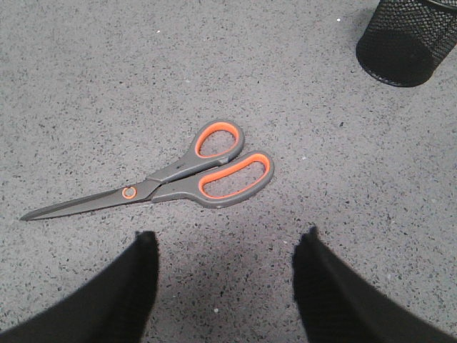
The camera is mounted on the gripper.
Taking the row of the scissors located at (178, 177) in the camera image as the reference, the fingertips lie below it.
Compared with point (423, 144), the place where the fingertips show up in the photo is lower.
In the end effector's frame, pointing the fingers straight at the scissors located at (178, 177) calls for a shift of 38 mm left and 45 mm down.
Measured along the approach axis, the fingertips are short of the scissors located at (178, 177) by 167 mm.
